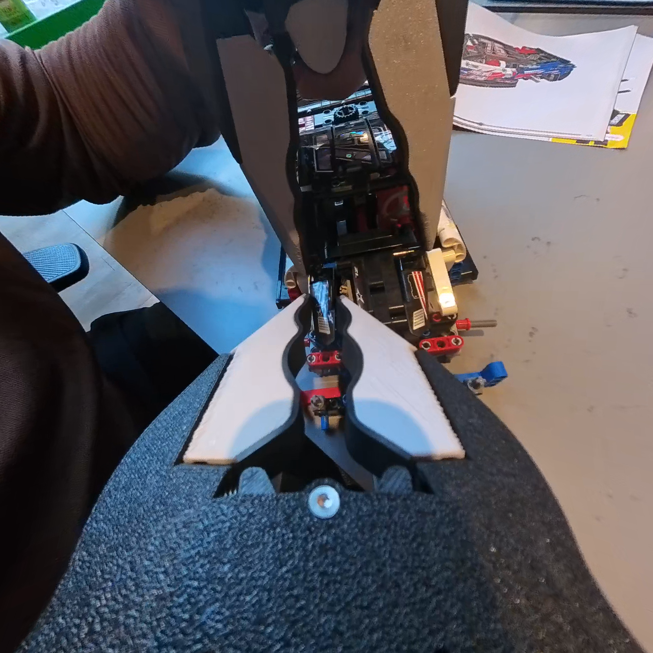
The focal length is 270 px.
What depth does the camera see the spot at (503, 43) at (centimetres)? 31.5cm.
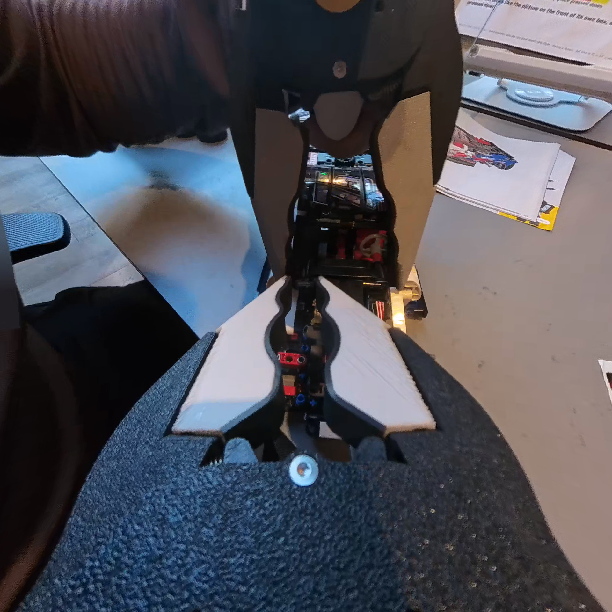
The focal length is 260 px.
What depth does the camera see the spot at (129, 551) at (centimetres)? 4.1cm.
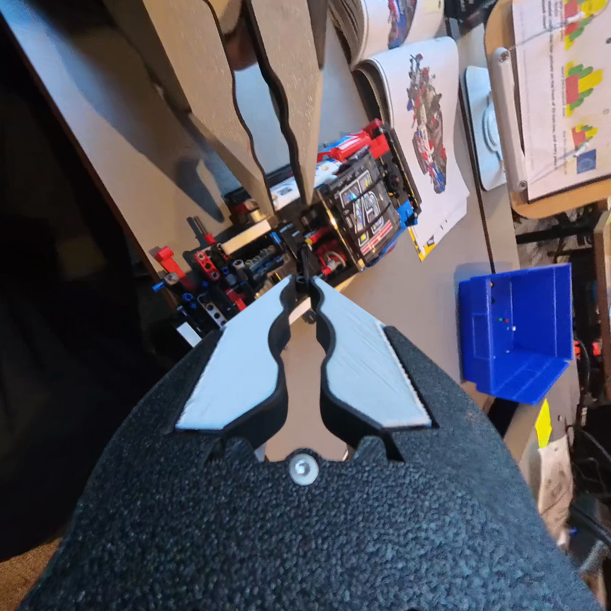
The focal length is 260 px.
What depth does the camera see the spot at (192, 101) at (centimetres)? 12.0cm.
